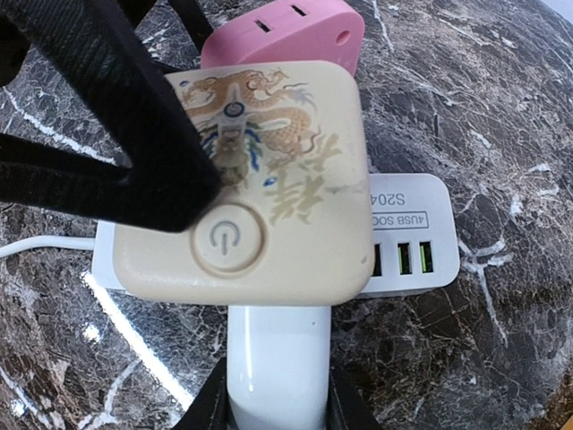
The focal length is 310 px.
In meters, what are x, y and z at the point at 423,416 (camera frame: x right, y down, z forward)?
(0.070, 0.095, 0.114)

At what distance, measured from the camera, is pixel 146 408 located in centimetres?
12.5

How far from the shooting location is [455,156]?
15.5 cm

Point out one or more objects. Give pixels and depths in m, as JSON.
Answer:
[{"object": "long white plastic power strip", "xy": [407, 228], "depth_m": 0.115}]

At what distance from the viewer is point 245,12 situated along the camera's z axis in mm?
212

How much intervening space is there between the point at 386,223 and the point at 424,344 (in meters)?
0.06

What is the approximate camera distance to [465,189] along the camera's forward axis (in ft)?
0.49

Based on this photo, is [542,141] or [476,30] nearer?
[542,141]

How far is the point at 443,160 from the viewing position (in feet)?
0.51

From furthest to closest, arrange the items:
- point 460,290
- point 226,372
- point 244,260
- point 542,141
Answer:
point 542,141
point 460,290
point 226,372
point 244,260

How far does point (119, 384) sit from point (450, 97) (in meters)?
0.26

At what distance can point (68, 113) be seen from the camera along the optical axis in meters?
0.20

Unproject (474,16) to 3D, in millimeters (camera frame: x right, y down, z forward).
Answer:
(179, -181, 198)

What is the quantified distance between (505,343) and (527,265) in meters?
0.04

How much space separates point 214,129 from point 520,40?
301 mm

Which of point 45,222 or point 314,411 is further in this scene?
point 45,222

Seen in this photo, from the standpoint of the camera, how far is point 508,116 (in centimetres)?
16.2

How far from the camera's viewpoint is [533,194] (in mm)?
143
